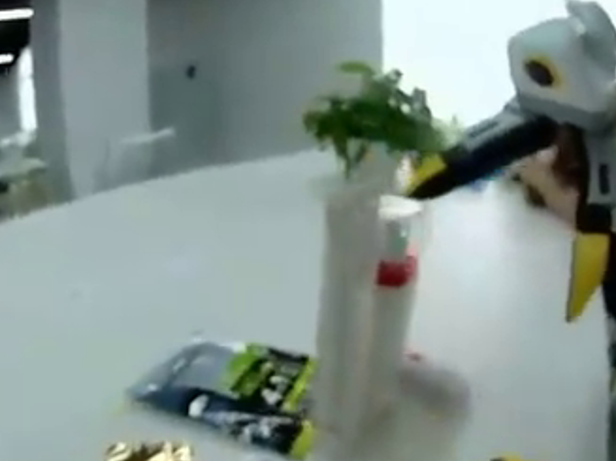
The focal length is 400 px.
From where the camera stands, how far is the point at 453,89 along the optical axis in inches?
90.47

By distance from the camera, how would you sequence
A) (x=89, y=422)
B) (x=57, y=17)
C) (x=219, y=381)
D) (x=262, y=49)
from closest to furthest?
1. (x=89, y=422)
2. (x=219, y=381)
3. (x=57, y=17)
4. (x=262, y=49)

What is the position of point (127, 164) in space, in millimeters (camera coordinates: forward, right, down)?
(1187, -569, -225)

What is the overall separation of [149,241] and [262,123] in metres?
2.563

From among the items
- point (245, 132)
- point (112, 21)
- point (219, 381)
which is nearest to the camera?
point (219, 381)

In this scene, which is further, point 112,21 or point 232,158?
point 232,158

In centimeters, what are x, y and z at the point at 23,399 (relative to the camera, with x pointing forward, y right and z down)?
(26.8, -25.2, 14.5)

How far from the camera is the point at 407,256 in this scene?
0.260 meters

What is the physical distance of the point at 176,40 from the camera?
3.284 metres

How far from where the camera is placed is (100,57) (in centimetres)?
245.6

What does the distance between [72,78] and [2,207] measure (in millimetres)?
1219

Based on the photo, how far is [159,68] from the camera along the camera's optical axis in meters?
3.469

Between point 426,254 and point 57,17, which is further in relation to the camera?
point 57,17

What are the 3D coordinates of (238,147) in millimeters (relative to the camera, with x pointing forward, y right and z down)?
(3244, -559, -692)

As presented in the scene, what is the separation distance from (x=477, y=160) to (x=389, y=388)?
0.603 feet

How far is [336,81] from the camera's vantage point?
267.9 centimetres

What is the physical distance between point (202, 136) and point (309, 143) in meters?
1.078

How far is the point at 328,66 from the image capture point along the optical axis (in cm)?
268.2

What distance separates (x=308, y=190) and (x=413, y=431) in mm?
793

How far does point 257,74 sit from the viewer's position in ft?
9.767

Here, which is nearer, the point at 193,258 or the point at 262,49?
the point at 193,258

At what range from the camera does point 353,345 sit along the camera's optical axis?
22.3 centimetres

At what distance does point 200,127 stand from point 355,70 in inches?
101.39
